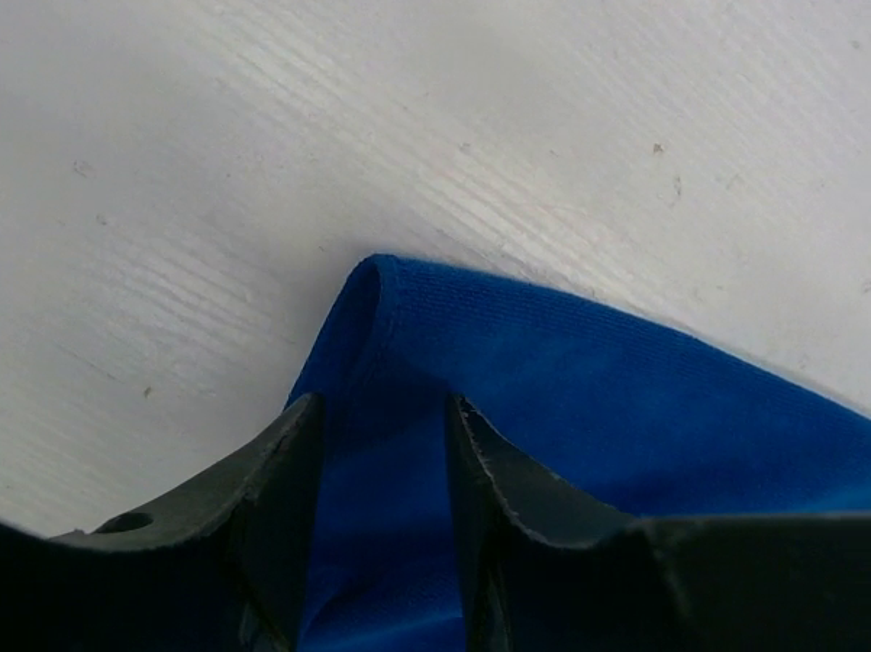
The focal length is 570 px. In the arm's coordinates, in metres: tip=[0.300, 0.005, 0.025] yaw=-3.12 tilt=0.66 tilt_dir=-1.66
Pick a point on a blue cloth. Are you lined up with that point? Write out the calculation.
Blue cloth: at (657, 420)
Going straight down, the gripper lands at: (384, 396)
Error right in the picture: about 0.081 m
Error up in the picture: about -0.012 m
Picture right, in the arm's axes = (cos(yaw), sin(yaw)) = (cos(-3.12), sin(-3.12)) = (-1.000, -0.022)
Picture up, in the arm's axes = (-sin(yaw), cos(yaw)) = (0.022, -1.000)
Move = error right * picture right + error up * picture up = 0.081 * (-1.000, -0.022) + (-0.012) * (0.022, -1.000) = (-0.081, 0.010) m
New position = tip + move = (0.300, 0.005) + (-0.081, 0.010) = (0.219, 0.015) m
Length of the move = sqrt((-0.081)^2 + 0.010^2) = 0.082 m
Lined up (within 0.02 m)? 0.082 >= 0.02, so no
